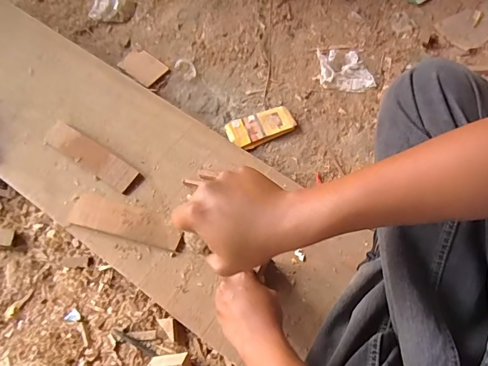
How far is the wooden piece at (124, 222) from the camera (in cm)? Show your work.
Edge pixels: (71, 206), (181, 237)
Physical span ≈ 18.1 cm
Span in pixels = √((181 - 71)² + (237 - 206)²) = 114 px
Focal length ≈ 390 px
Depth = focal length × physical span / span in pixels = 390 × 18.1 / 114 = 61.9 cm
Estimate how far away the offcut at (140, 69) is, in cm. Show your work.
Edge pixels: (126, 54), (160, 79)
Physical span ≈ 8.7 cm
Span in pixels = √((160 - 126)² + (79 - 54)²) = 42 px
Depth = focal length × physical span / span in pixels = 390 × 8.7 / 42 = 80.8 cm
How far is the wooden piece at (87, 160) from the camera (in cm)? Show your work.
Edge pixels: (51, 128), (135, 184)
Physical span ≈ 17.3 cm
Span in pixels = √((135 - 51)² + (184 - 128)²) = 101 px
Depth = focal length × physical span / span in pixels = 390 × 17.3 / 101 = 66.8 cm
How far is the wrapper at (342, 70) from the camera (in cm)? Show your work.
Edge pixels: (318, 78), (374, 78)
Physical span ≈ 11.2 cm
Span in pixels = 374 - 318 = 56 px
Depth = focal length × physical span / span in pixels = 390 × 11.2 / 56 = 78.0 cm
